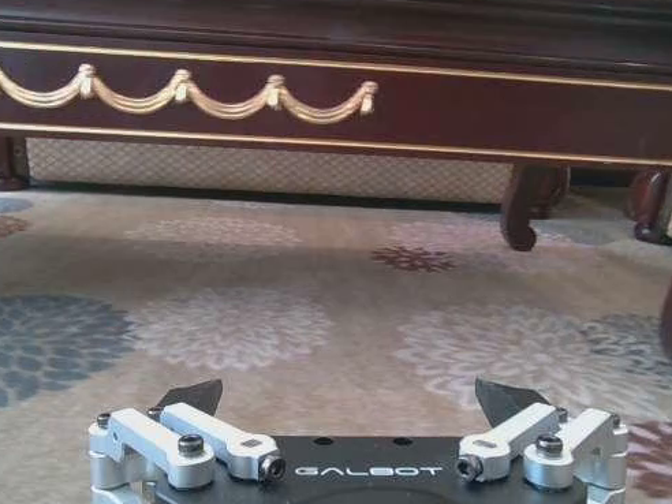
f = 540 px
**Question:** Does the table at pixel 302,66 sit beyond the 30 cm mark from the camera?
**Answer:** yes

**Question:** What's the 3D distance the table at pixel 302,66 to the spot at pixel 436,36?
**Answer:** approx. 15.9 cm

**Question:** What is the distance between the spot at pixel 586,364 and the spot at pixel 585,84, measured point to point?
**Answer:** approx. 41.8 cm

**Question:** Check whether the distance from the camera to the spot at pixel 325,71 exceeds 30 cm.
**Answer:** yes

